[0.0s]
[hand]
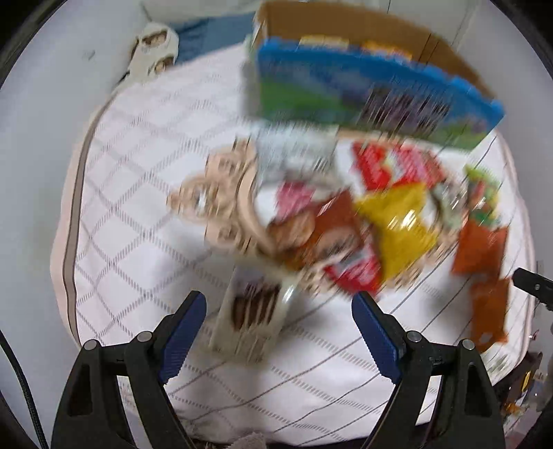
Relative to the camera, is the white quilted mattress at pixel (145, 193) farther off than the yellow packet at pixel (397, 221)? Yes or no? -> Yes
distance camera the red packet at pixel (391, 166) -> 8.3 inches
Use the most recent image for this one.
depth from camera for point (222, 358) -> 8.3 inches
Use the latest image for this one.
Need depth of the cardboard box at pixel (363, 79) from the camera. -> 5.5 inches
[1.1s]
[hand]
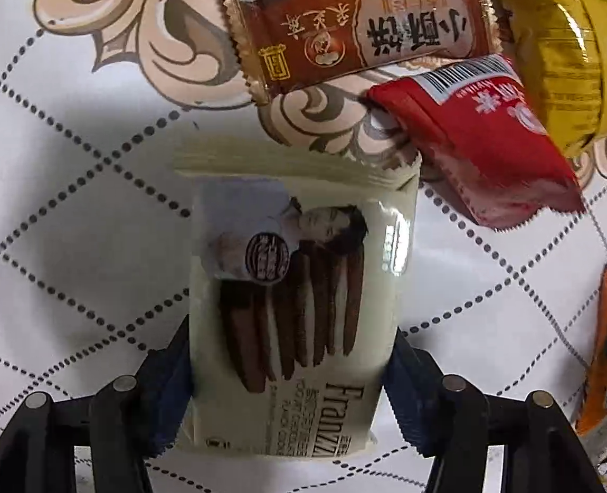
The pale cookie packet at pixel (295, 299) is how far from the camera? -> 3.3 inches
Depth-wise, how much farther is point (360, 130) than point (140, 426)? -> 2.0 inches
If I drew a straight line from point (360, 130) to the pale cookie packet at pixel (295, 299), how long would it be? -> 2.6 inches
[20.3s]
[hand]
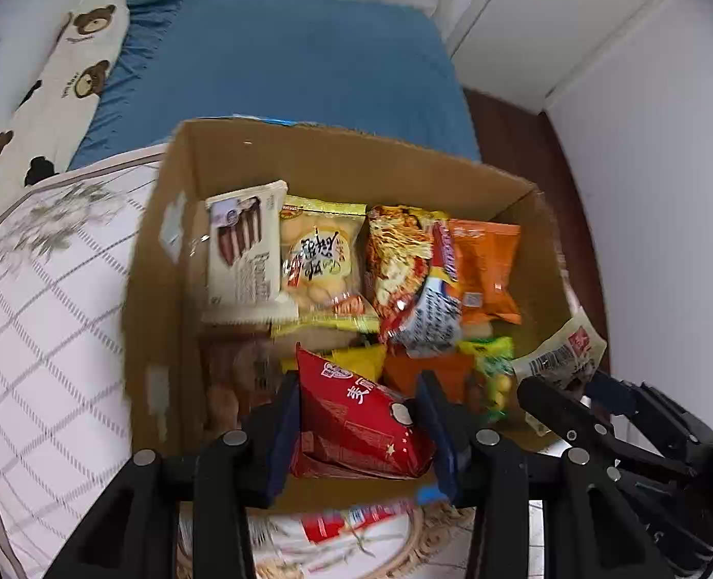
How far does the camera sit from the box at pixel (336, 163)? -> 9.5 inches
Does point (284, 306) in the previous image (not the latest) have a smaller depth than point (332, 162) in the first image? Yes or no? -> Yes
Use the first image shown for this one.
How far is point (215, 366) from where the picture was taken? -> 8.4 inches
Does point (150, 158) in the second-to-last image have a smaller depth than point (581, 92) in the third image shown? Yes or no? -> Yes
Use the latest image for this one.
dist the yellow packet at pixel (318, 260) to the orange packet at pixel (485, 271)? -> 6.4 inches
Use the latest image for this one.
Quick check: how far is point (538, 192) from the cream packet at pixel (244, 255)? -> 11.2 inches
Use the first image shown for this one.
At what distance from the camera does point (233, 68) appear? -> 9.8 inches
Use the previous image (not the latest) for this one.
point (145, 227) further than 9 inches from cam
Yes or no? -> No
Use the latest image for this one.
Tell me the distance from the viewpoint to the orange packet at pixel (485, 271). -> 11.5 inches
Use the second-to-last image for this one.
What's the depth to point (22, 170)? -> 3.7 inches
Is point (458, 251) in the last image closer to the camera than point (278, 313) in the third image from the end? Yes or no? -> No
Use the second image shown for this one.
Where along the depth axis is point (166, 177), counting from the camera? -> 4.1 inches
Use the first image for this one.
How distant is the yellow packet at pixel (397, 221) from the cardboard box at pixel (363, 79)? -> 5.5 inches
